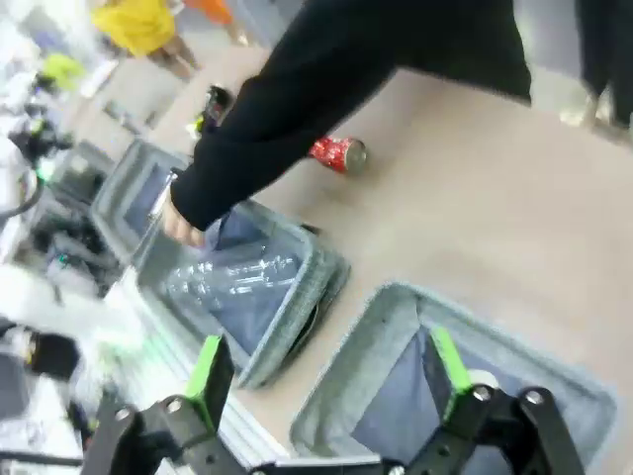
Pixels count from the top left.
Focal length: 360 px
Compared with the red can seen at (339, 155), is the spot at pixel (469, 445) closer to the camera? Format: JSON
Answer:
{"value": true}
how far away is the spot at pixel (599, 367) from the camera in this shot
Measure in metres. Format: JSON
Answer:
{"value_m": 0.288}
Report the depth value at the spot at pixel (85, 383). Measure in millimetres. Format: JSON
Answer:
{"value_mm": 882}
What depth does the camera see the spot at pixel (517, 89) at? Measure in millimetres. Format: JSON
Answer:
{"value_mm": 581}
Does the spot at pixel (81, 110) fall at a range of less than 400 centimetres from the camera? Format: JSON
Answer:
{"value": true}
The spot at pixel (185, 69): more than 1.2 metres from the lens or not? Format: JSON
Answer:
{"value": true}
